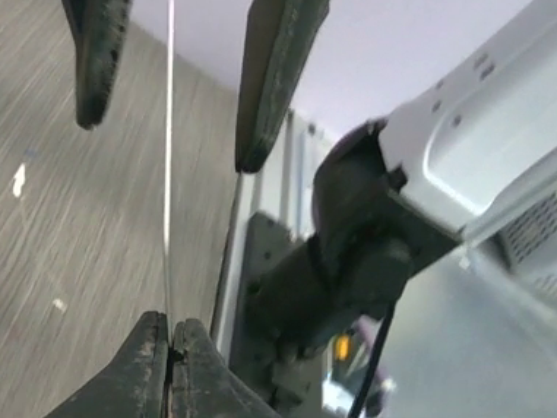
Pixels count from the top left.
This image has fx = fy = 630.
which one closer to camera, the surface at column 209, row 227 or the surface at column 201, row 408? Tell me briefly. Looks like the surface at column 201, row 408.
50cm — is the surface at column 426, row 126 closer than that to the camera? Yes
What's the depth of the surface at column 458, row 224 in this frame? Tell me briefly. Somewhere near 36.3cm.
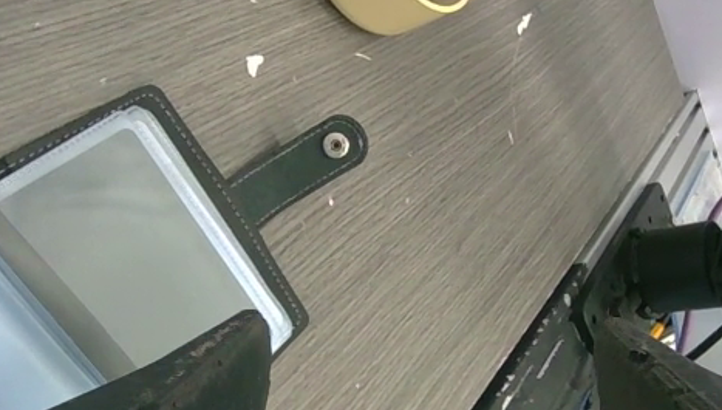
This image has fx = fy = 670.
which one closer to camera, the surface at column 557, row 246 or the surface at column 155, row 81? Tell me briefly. Looks like the surface at column 155, row 81.
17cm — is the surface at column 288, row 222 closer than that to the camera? No
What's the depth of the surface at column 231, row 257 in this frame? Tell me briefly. Somewhere near 23.7cm.
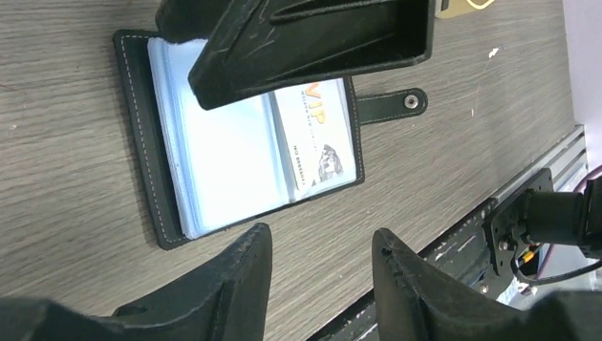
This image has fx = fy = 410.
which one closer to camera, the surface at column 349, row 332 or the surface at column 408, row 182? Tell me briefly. Looks like the surface at column 349, row 332.
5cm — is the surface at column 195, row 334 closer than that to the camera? No
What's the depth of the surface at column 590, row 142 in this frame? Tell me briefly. Somewhere near 68.5cm.
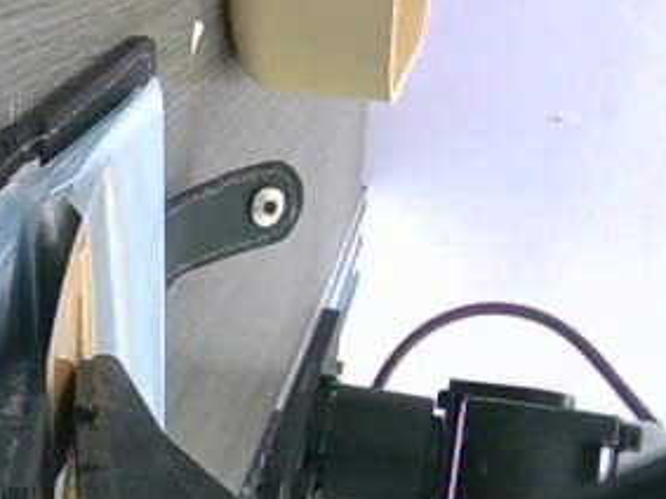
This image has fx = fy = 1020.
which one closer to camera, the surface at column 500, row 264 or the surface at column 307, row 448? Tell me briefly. Looks like the surface at column 307, row 448.
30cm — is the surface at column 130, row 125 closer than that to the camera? Yes
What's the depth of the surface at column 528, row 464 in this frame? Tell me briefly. Somewhere near 49.5cm.
